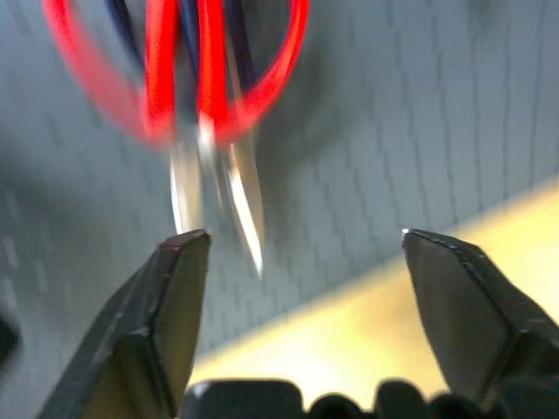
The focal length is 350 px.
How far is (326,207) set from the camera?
0.770ft

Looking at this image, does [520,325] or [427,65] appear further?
[427,65]

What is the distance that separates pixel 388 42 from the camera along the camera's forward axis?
188 mm

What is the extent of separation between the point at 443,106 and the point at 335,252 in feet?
0.406

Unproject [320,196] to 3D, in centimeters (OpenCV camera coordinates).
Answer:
(2.8, -0.9, 22.8)

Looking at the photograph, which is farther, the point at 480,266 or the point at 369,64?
the point at 369,64

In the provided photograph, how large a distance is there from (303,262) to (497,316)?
0.636 ft

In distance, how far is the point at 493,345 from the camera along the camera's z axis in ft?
0.215

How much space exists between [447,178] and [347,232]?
8.3 centimetres

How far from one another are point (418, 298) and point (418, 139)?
6.18 inches

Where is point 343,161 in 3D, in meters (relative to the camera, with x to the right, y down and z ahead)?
(0.041, -0.031, 0.220)

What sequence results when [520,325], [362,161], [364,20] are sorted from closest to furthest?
[520,325] < [364,20] < [362,161]

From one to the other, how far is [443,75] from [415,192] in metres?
0.080

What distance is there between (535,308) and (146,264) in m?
0.080

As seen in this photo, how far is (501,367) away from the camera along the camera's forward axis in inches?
2.53

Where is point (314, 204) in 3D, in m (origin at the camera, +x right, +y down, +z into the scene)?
(0.023, -0.004, 0.230)

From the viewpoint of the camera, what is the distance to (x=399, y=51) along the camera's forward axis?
19.3cm

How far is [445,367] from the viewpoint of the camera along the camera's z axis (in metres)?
0.081

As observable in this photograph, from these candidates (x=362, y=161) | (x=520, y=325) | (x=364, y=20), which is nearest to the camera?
(x=520, y=325)

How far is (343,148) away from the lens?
215mm

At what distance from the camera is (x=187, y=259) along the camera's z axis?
0.081 meters

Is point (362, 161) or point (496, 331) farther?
point (362, 161)

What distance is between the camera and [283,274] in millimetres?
258
